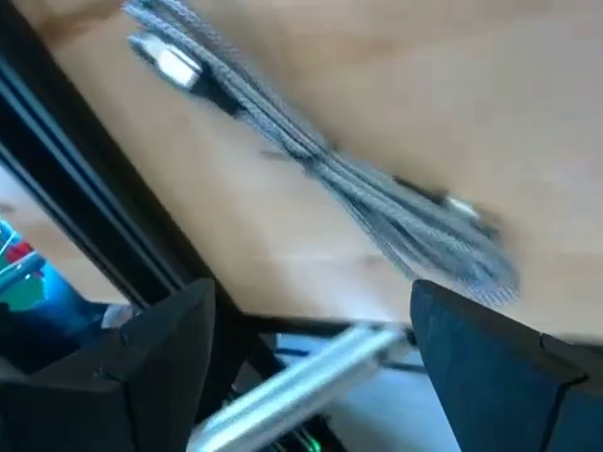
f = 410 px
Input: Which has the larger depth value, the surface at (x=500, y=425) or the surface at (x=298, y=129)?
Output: The surface at (x=298, y=129)
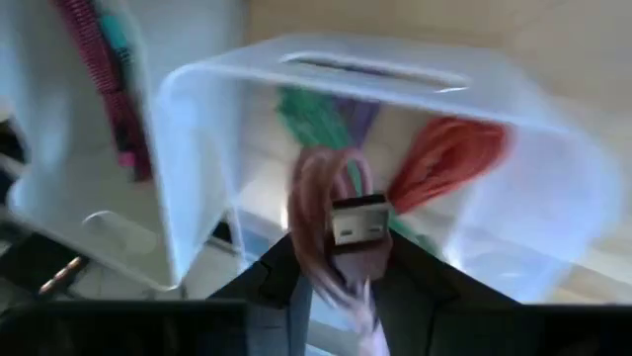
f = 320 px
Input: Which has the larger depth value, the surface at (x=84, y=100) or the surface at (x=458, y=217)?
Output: The surface at (x=84, y=100)
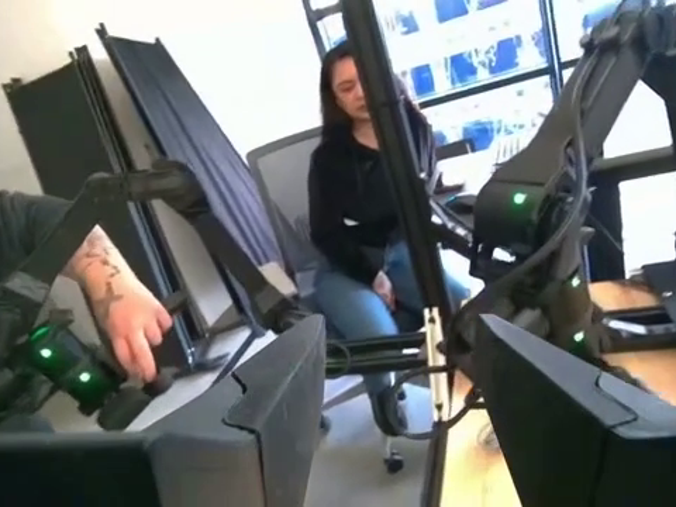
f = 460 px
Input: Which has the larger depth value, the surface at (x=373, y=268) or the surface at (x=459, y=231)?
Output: The surface at (x=373, y=268)
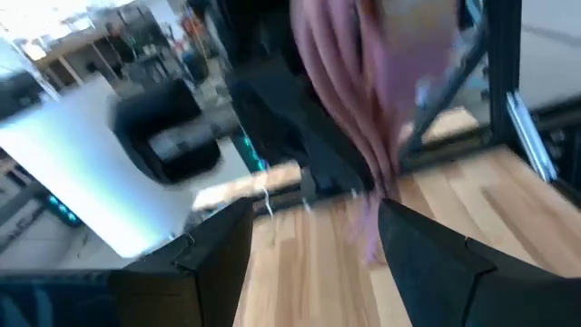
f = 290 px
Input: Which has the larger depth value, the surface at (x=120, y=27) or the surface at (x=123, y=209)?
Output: The surface at (x=120, y=27)
